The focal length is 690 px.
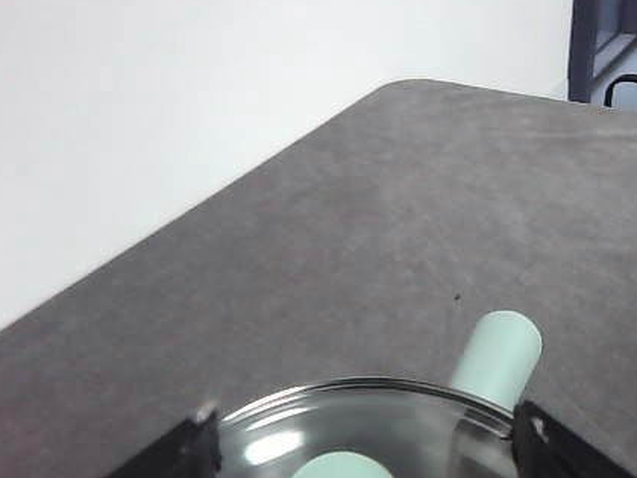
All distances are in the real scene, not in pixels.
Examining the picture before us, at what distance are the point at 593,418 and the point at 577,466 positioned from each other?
34.5cm

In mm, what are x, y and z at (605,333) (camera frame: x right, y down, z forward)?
(197, 64, 459)

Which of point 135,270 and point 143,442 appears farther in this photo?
point 135,270

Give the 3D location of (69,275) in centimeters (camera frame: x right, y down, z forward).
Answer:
(-20.6, 3.1, 58.9)

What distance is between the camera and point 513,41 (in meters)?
1.16

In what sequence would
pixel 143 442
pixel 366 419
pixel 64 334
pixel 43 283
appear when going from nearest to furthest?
pixel 366 419, pixel 143 442, pixel 64 334, pixel 43 283

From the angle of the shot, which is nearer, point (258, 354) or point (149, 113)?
point (258, 354)

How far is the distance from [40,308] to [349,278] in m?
0.25

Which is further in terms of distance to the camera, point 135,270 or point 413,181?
point 413,181

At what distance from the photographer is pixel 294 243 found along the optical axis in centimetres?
60.0

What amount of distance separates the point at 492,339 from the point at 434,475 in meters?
0.07

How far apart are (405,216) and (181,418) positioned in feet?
0.89

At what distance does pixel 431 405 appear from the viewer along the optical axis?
0.815ft

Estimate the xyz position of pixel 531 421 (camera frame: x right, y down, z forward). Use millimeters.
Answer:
(34, 29, 107)

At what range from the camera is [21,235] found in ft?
1.80

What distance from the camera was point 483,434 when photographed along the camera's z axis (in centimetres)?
24.3

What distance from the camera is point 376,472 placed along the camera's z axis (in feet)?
0.57

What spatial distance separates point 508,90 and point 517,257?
2.375ft

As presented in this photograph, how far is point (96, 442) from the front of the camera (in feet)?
1.45

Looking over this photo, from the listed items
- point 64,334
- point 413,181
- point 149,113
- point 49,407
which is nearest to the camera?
point 49,407

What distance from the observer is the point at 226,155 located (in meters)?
0.69

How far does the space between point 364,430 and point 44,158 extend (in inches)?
15.44

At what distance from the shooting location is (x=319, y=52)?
30.24 inches
